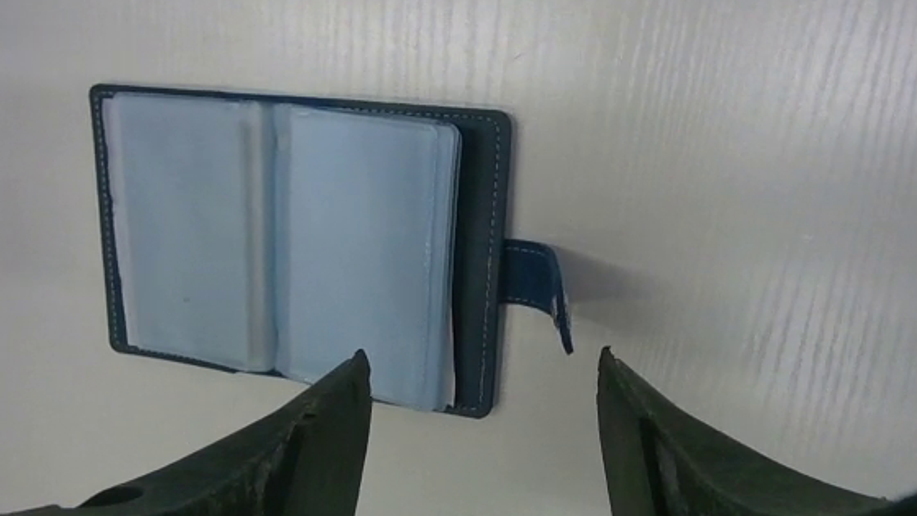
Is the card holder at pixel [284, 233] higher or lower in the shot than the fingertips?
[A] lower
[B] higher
[B]
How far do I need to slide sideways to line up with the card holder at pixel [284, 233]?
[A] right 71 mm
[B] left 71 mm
[B]
